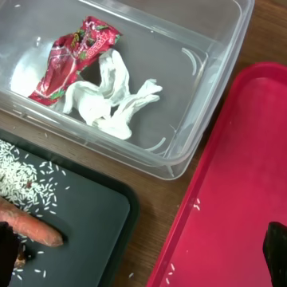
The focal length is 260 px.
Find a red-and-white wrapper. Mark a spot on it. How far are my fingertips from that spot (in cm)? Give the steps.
Where the fingertips would meet: at (137, 235), depth ~ 9.5 cm
Red-and-white wrapper: at (72, 56), depth ~ 29.1 cm
Forward = object depth - fingertip depth = 29.1 - 9.5 = 19.6 cm
Right of the fingertips ~ -7.5 cm
Down from the fingertips ~ -13.3 cm
Straight-line distance = sqrt(forward**2 + right**2 + down**2) = sqrt(19.6**2 + (-7.5)**2 + (-13.3)**2) = 24.8 cm
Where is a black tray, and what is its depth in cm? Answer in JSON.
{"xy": [92, 216], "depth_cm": 28.4}
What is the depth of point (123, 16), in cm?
33.6
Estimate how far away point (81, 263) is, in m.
0.27
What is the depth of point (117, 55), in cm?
30.9
